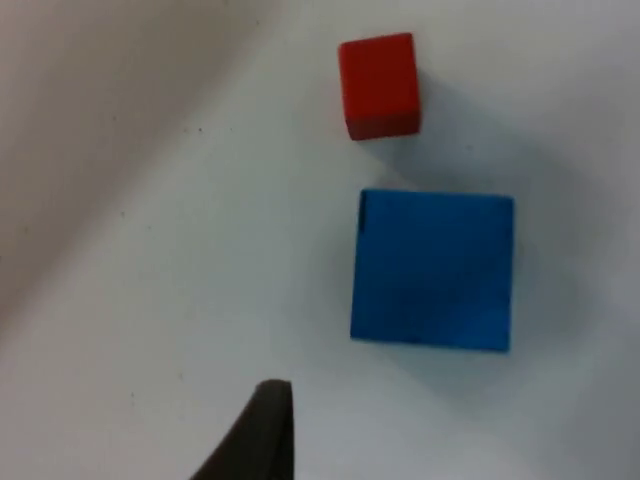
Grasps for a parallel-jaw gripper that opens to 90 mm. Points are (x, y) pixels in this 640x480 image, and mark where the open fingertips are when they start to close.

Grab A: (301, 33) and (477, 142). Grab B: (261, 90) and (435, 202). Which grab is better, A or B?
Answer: A

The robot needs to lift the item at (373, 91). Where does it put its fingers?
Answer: [[316, 108], [442, 88]]

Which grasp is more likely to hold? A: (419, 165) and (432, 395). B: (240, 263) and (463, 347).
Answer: A

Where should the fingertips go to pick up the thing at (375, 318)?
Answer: [[326, 269], [528, 282]]

